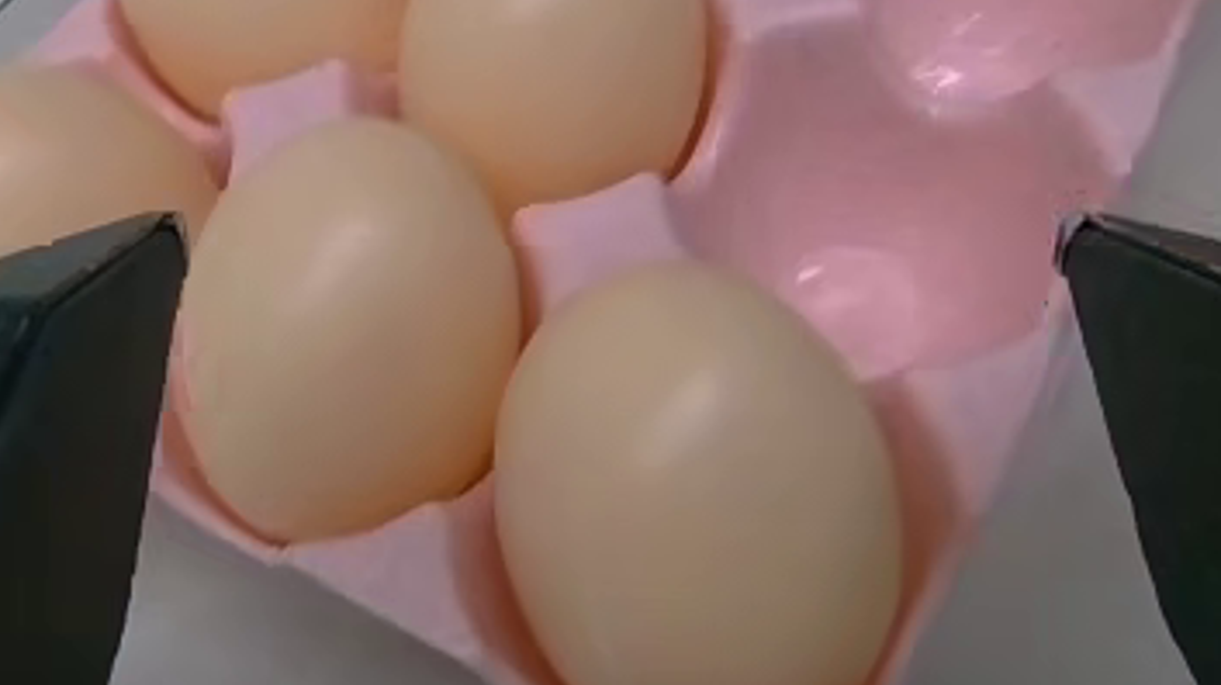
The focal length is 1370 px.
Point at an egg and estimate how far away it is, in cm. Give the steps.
Position in the image: (693, 503)
Opposite edges: (492, 513), (901, 513)
Size in the image = 901 − 492 = 409 px
True size ≈ 3.8 cm
Depth = focal length × true size ÷ size in the image = 1370 × 3.8 ÷ 409 = 12.7 cm
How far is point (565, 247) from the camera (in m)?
0.152
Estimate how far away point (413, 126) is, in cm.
16.8
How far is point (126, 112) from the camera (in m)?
0.175
